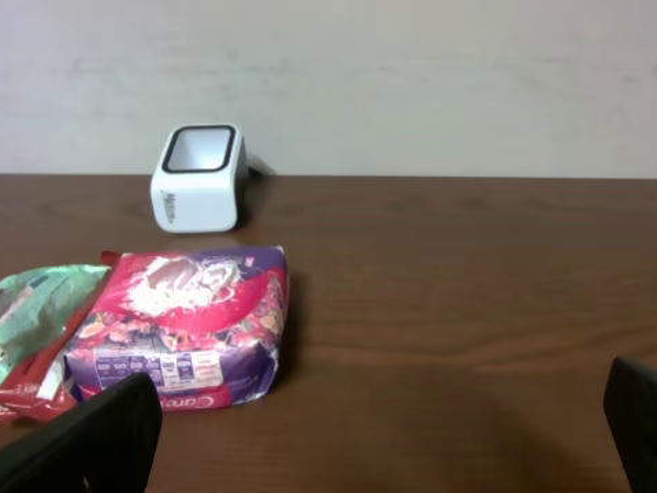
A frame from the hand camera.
Operator: Which side of the green packet at pixel x=14, y=322, left or right as the camera sees it, would you poke so that it slides closer to the white barcode scanner at pixel x=199, y=178? Answer in JSON.
Robot: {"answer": "left"}
Operator: Suppose the red wrapper at pixel x=43, y=370 and the white barcode scanner at pixel x=199, y=178 swapped positions. From the camera's view, which side of the white barcode scanner at pixel x=199, y=178 would the red wrapper at pixel x=43, y=370 sit on, right or left? Answer in JSON.
Robot: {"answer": "right"}
Operator: Starting from the middle of the photo, should the arm slide left or right to avoid the red wrapper at pixel x=43, y=370? Answer in JSON.
Robot: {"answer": "right"}
Operator: From the wrist camera's view, which side of the green packet at pixel x=14, y=322 faces away from the gripper: right or left? Answer in JSON.
Robot: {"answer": "left"}
Operator: In a y-up frame laid over the photo, is the y component of the offset vector from the green packet at pixel x=14, y=322 toward the white barcode scanner at pixel x=199, y=178 negative or positive? Answer in JSON.
Robot: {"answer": "positive"}
Operator: If a horizontal line sweeps down the photo from its top edge, which would it touch first, the red wrapper at pixel x=43, y=370 or the white barcode scanner at pixel x=199, y=178? Answer in JSON.
Robot: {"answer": "the white barcode scanner"}
